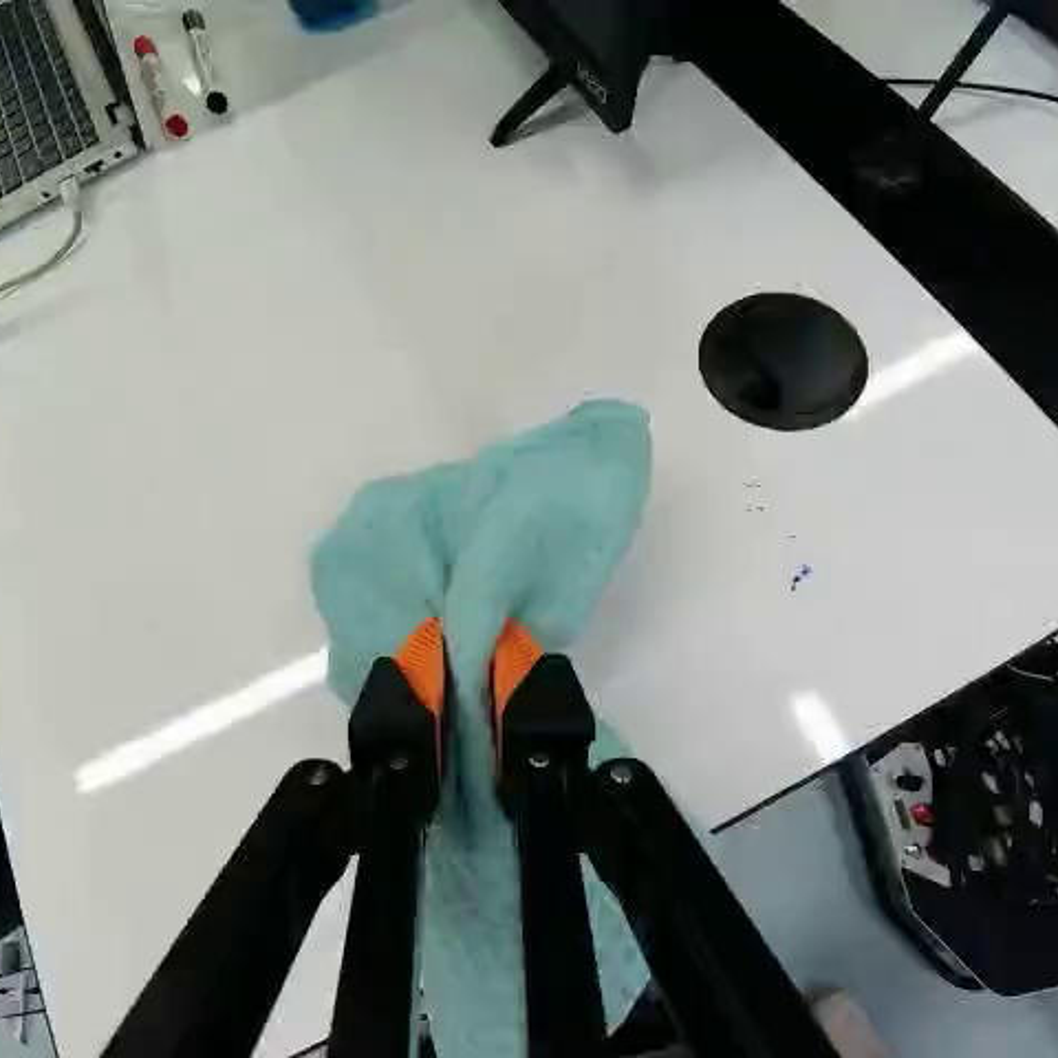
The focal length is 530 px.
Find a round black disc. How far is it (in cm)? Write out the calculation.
Pixel: (787, 360)
Edges: (699, 362), (869, 362)
Apparent size = 869 - 699 = 170 px
True size ≈ 9.0 cm
Depth = focal length · true size / apparent size = 530 · 9.0 / 170 = 28.1 cm
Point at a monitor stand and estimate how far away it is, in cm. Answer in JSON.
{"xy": [596, 56], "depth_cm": 28.3}
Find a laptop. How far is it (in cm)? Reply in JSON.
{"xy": [12, 109], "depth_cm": 41.9}
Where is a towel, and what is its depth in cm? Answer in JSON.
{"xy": [501, 541], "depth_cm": 17.8}
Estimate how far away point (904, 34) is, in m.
0.342
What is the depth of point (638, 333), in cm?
30.9
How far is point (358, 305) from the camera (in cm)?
33.7
